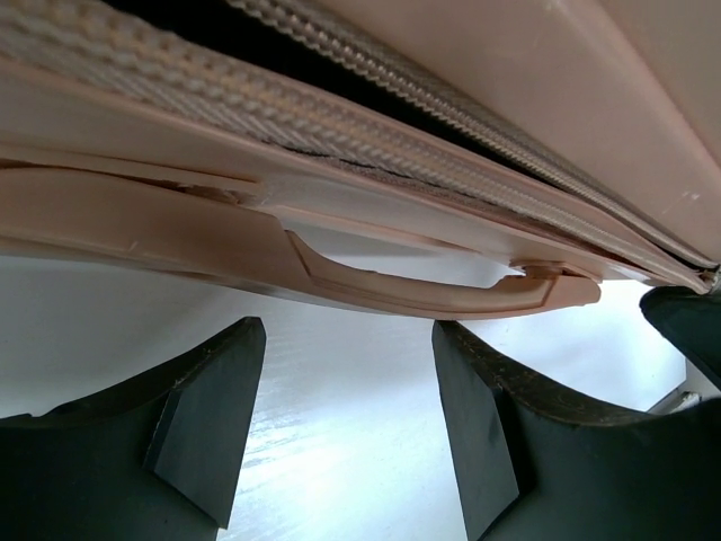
Query: Work out how far the zipper tapes seen at x=169, y=85 is from the camera's viewpoint. (in millimeters) Just the number.
Result: 50
Query: depth of pixel x=611, y=150
(in millimeters) Just the number.
Result: 80
Query: depth from camera for pixel x=159, y=175
(in millimeters) Just the number.
Result: 71
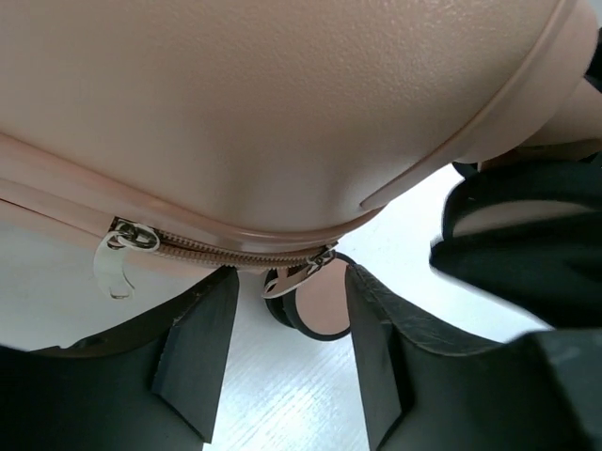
Query: Work out how far pixel x=403, y=207 is from the camera's viewpoint. (in millimeters) Just the number.
Result: 343
Query: depth of pixel x=194, y=366
(in millimeters) Just the number.
Result: 92
Query: depth from camera for pixel x=487, y=83
(in millimeters) Just the number.
Result: 74
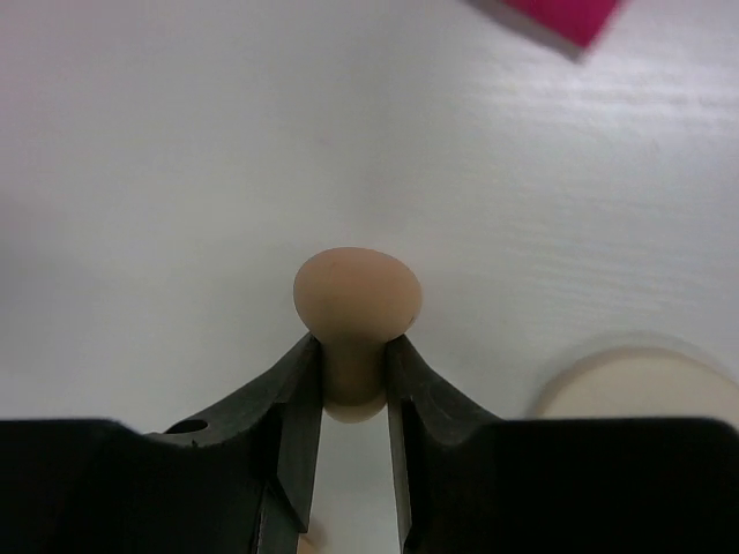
Query: Work out how far pixel x=577, y=315 is from the camera's viewpoint. (in millimeters) Just the number.
Result: 192
Query: depth of pixel x=388, y=133
(in millimeters) Just the number.
Result: 199
Query: depth from camera for the tan egg-shaped makeup sponge seen at x=355, y=302
(in millimeters) Just the number.
Result: 132
